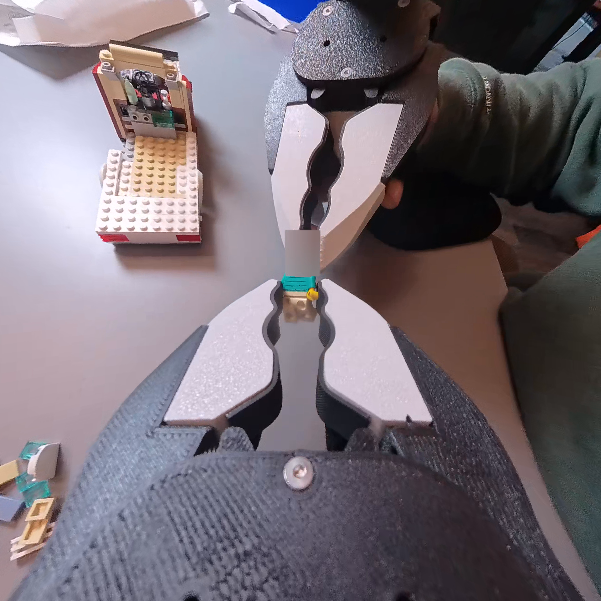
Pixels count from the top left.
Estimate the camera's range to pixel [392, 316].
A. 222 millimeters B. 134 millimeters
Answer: A
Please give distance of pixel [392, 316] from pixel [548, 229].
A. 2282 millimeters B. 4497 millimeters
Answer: A
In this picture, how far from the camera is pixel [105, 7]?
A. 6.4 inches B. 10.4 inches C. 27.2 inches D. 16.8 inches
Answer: B
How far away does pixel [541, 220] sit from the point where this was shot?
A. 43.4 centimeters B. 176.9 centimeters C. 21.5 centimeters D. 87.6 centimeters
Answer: B
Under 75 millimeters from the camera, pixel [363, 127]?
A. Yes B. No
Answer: B
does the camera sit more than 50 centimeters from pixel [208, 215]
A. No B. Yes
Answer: A
